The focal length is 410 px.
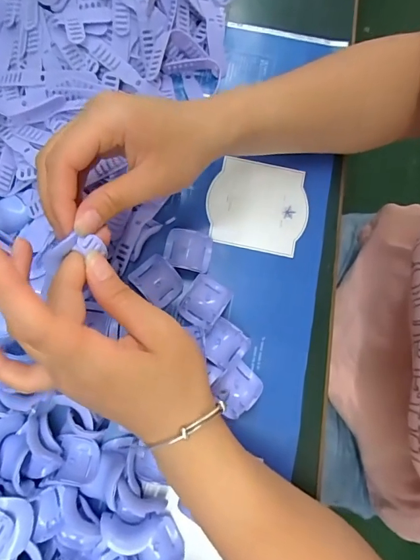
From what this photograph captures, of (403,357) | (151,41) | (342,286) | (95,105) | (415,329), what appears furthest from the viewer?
(342,286)

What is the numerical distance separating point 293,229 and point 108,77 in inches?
7.87

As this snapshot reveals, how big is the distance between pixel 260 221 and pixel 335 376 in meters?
0.17

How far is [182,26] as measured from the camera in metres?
0.34

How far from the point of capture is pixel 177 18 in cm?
33.7

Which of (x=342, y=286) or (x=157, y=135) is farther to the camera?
(x=342, y=286)

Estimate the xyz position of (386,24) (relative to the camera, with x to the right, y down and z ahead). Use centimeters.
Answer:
(68.9, -100.0, 154.8)

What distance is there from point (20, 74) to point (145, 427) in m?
0.30

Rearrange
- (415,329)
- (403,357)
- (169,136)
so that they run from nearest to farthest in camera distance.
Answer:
(169,136) → (415,329) → (403,357)

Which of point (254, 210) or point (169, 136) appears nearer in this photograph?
point (169, 136)

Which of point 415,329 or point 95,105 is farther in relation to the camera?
point 415,329

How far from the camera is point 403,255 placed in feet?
1.33

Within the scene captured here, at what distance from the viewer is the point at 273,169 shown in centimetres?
34.8

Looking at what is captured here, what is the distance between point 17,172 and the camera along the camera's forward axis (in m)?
0.32

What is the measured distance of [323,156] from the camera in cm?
34.1

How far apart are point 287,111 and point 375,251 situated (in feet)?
0.69

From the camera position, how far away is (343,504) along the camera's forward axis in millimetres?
465

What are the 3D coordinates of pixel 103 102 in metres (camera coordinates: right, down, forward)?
(-0.057, -0.094, 0.205)

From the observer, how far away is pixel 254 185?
344mm

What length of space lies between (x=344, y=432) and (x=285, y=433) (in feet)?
0.43

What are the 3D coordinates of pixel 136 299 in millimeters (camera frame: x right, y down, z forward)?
(-40, 10, 222)

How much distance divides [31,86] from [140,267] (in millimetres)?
181

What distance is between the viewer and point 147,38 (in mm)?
329
